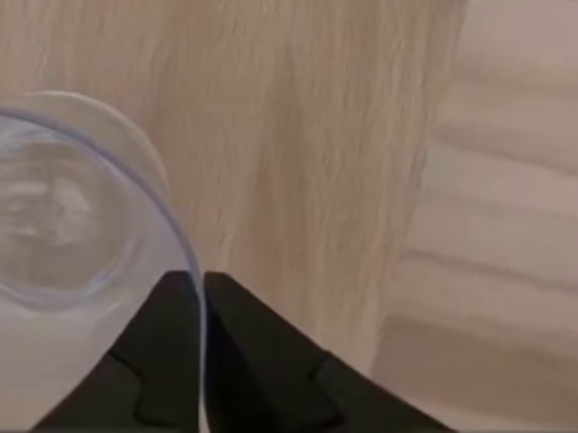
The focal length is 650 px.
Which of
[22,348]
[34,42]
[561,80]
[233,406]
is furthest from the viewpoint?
[561,80]

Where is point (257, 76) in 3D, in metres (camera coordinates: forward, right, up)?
(0.187, -0.010, 0.040)

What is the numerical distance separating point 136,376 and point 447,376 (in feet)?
0.63

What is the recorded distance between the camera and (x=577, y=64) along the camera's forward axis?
0.23m

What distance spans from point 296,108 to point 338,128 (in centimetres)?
1.3

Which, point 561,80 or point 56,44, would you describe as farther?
point 561,80

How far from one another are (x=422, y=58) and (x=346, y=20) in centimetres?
2.3

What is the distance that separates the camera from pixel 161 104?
0.19 m

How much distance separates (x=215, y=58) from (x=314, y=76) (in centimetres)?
2.9

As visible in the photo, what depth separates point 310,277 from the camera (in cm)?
19.4

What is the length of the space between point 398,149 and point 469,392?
10.2 centimetres

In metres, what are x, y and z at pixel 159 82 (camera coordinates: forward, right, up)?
(0.185, -0.038, 0.039)

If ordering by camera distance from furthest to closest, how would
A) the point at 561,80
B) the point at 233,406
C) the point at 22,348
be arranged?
1. the point at 561,80
2. the point at 22,348
3. the point at 233,406

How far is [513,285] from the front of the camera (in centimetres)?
24.2

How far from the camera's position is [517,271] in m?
0.24

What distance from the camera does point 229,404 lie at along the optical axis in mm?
86

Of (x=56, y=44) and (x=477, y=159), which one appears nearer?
(x=56, y=44)

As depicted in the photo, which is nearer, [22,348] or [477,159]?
[22,348]

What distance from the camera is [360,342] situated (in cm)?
19.7

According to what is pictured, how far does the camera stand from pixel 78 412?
60 mm

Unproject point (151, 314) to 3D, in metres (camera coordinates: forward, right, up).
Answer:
(0.086, -0.019, -0.013)

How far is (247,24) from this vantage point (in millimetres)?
185
